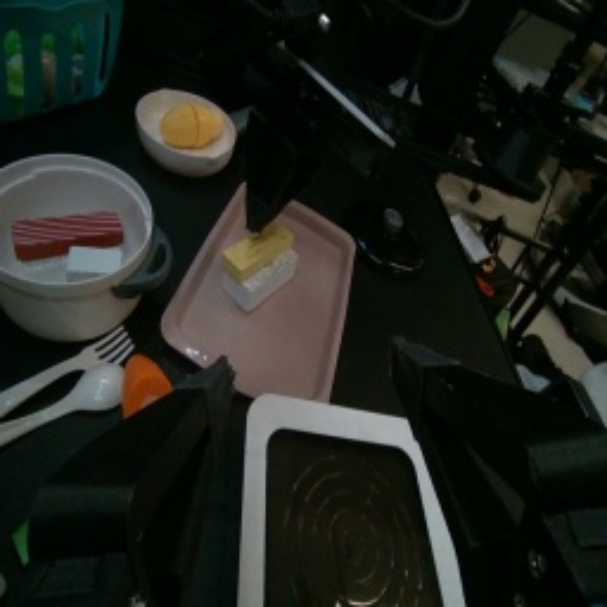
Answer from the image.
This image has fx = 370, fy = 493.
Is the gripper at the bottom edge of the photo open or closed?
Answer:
The gripper is open.
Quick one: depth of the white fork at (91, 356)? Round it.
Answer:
Approximately 0.27 m.
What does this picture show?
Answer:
It shows a dark tabletop with toy-like kitchen items, including a pink tray holding yellow and white blocks, a white pot, a small bowl and white utensils, with black gripper parts in view.
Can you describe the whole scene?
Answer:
A black table holds a pink tray with a yellow block on top of a white one, a white pot with a red striped block and a white block inside, and a small white bowl with a yellow-orange object. A white fork and spoon lie to the left near an orange item, and a white-framed panel with a dark, swirled surface sits at the bottom between black gripper fingers. A teal basket is at the upper left, and a cluttered floor area is visible on the right.
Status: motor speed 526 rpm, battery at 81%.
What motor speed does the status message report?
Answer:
526 rpm
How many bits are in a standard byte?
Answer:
Eight bits
